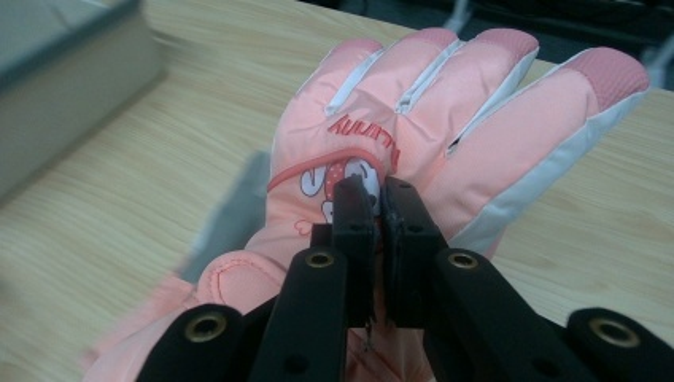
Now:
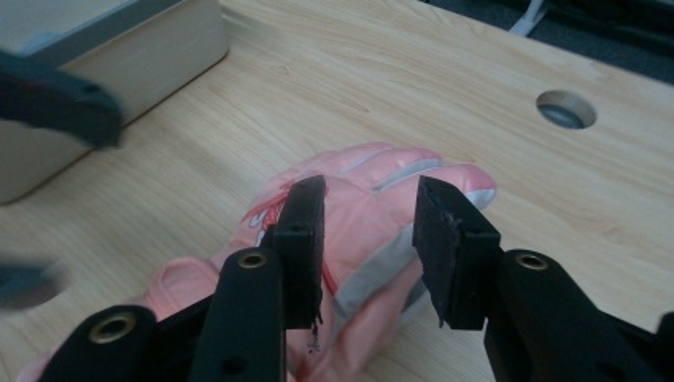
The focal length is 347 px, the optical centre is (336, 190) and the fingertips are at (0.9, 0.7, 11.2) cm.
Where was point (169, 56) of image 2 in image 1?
[107, 79]
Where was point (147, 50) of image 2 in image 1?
[85, 75]
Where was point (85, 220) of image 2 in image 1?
[43, 234]
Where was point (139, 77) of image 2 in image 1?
[81, 101]
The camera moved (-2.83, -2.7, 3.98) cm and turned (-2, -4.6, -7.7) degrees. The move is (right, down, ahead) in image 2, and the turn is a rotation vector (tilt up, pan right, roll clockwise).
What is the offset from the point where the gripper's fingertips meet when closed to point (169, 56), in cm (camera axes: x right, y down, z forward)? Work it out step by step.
Same point in image 1: (107, 79)
Lens distortion: small
Corrected for the turn = (107, 79) rotated by (2, 4.6, 7.7) degrees = (159, 44)
Disparity in y = 44 - 56 = -12 px
Pixels from centre = 44 - 190 = -146 px
Depth = (focal length · move down - pixels from centre · move ahead) / disparity = (347 · (-2.7) - (-146) · 3.98) / (-12) = (-936.9 - (-581.08)) / (-12) = -355.82 / (-12) = 29.7 cm
Right of the camera ≈ -14.4 cm
Down from the camera ≈ -11.6 cm
From the fingertips = (right, down, depth) - fingertips = (-14.4, -11.6, 29.7) - (0.9, 0.7, 11.2) = (-15.3, -12.3, 18.5) cm
Between the fingers? no
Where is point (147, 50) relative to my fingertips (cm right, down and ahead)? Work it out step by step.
Same point in image 1: (85, 75)
Lens distortion: small
Corrected for the turn = (85, 75) rotated by (2, 4.6, 7.7) degrees = (140, 38)
Disparity in y = 38 - 50 = -12 px
Pixels from centre = 38 - 190 = -152 px
Depth = (focal length · move down - pixels from centre · move ahead) / disparity = (347 · (-2.7) - (-152) · 3.98) / (-12) = (-936.9 - (-604.96)) / (-12) = -331.94 / (-12) = 27.7 cm
Right of the camera ≈ -15.3 cm
Down from the camera ≈ -11.3 cm
From the fingertips = (right, down, depth) - fingertips = (-15.3, -11.3, 27.7) - (0.9, 0.7, 11.2) = (-16.2, -12.0, 16.5) cm
Between the fingers? no
